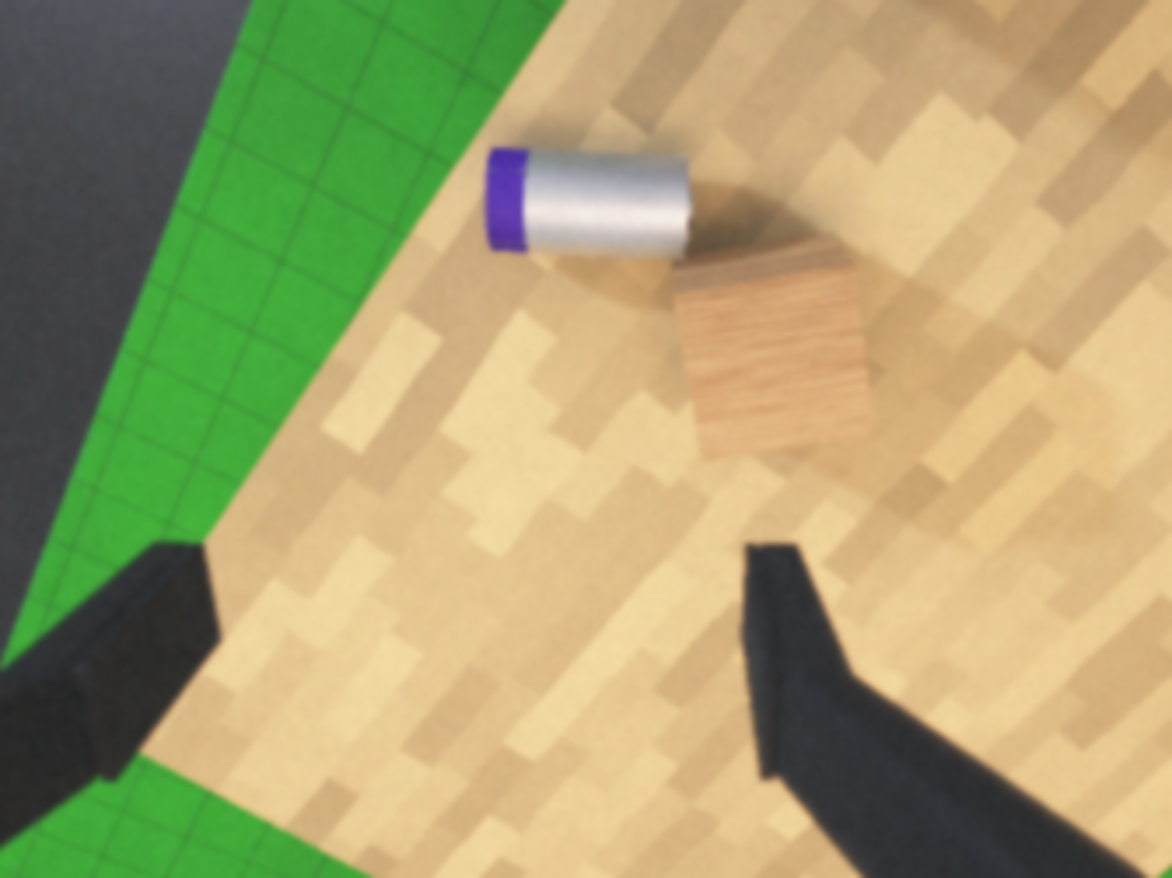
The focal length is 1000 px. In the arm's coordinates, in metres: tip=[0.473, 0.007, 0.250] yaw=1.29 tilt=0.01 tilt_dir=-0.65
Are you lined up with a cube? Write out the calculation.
Cube: pixel (771, 348)
Going straight down, the gripper lands at: (585, 279)
Error right in the image ≈ 0.048 m
Error up in the image ≈ -0.006 m
Image right, in the arm's axes = (cos(yaw), sin(yaw)) = (cos(1.29), sin(1.29)) = (0.277, 0.961)
Image up, in the arm's axes = (-sin(yaw), cos(yaw)) = (-0.961, 0.277)
Move = error right × image right + error up × image up = 0.048 × (0.277, 0.961) + (-0.006) × (-0.961, 0.277) = (0.019, 0.044) m
New position = tip + move = (0.473, 0.007) + (0.019, 0.044) = (0.492, 0.051) m
Length of the move = √(0.019² + 0.044²) = 0.048 m
Lined up (within 0.02 m)? 0.048 ≥ 0.02, so no
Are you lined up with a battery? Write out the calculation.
Battery: pixel (586, 204)
Going straight down, the gripper lands at: (585, 279)
Error right in the image ≈ 0.002 m
Error up in the image ≈ 0.025 m
Image right, in the arm's axes = (cos(yaw), sin(yaw)) = (cos(1.29), sin(1.29)) = (0.277, 0.961)
Image up, in the arm's axes = (-sin(yaw), cos(yaw)) = (-0.961, 0.277)
Move = error right × image right + error up × image up = 0.002 × (0.277, 0.961) + 0.025 × (-0.961, 0.277) = (-0.023, 0.009) m
New position = tip + move = (0.473, 0.007) + (-0.023, 0.009) = (0.450, 0.016) m
Length of the move = √((-0.023)² + 0.009²) = 0.025 m
Lined up (within 0.02 m)? 0.025 ≥ 0.02, so no
